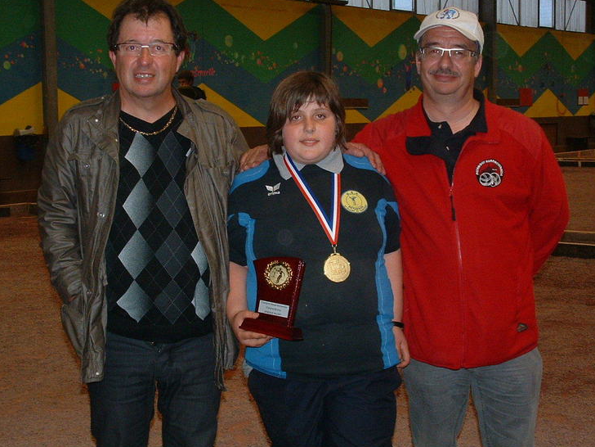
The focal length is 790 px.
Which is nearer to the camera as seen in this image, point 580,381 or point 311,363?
point 311,363

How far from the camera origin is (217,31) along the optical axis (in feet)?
52.3

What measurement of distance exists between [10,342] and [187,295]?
3.20 m

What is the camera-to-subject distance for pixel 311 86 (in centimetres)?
225

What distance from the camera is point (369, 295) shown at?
2226 mm

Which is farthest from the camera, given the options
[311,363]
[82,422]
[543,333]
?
[543,333]

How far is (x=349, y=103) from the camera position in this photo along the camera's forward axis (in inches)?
726

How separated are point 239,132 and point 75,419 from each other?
1.94 m

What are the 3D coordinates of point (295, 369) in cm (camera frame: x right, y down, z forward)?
(-1, 41, 222)

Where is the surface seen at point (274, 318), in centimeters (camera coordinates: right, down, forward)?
(-6, 26, 214)

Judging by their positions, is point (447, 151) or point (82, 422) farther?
point (82, 422)

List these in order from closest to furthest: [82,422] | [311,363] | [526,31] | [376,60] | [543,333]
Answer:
1. [311,363]
2. [82,422]
3. [543,333]
4. [376,60]
5. [526,31]

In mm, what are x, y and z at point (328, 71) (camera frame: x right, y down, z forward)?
(714, -3531, 18302)

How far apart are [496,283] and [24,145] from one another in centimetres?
1194

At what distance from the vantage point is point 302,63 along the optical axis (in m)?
17.8

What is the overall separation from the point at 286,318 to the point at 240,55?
14.9 metres

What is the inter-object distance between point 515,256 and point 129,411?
48.6 inches

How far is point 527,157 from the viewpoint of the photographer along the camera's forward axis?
2368mm

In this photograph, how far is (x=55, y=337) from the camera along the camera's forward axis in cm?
520

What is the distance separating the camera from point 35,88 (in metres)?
13.3

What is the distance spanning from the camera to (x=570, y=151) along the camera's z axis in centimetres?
2367

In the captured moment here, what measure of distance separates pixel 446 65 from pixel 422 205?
0.42m

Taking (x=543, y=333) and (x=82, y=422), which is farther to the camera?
(x=543, y=333)
